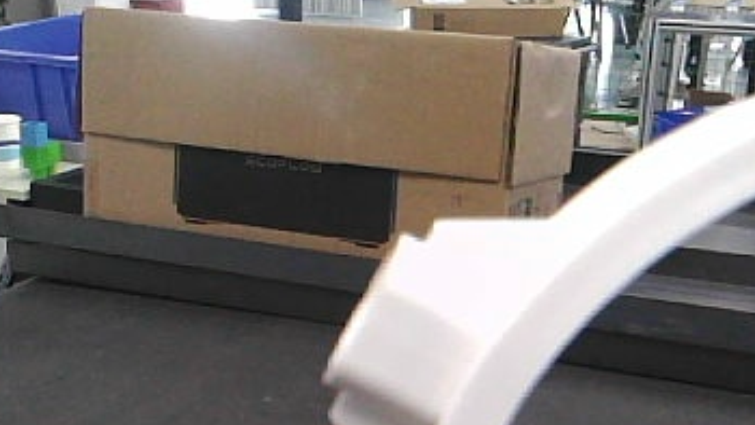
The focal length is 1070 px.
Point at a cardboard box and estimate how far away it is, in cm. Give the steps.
Location: (313, 136)
Endpoints: (82, 120), (570, 155)
Size in pixels = √((570 − 82)² + (155 − 120)²) = 489 px
Actual size ≈ 50.0 cm
Distance from the camera = focal length × actual size ÷ size in pixels = 1070 × 50.0 ÷ 489 = 109.4 cm
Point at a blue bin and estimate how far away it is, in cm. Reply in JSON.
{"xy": [20, 67], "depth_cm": 174.3}
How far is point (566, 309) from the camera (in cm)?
9.0
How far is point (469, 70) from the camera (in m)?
0.957
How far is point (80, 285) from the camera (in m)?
1.143
